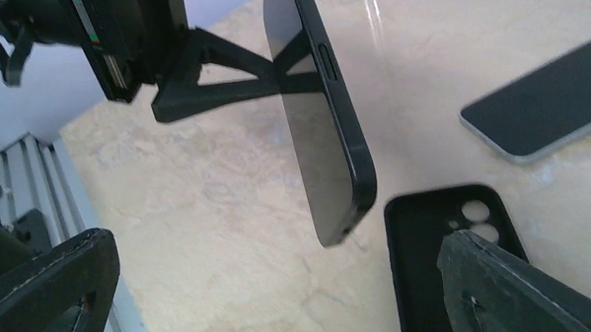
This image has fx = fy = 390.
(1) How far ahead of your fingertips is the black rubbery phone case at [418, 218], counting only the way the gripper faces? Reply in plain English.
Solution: The approach depth from the fingertips to the black rubbery phone case at [418, 218] is about 14.1 centimetres.
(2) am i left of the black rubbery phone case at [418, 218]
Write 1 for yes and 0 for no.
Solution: 1
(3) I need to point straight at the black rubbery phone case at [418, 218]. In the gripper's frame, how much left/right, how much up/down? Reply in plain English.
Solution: In the gripper's own frame, pointing the fingers straight at the black rubbery phone case at [418, 218] calls for a shift of 9.7 centimetres to the right and 10.7 centimetres down.
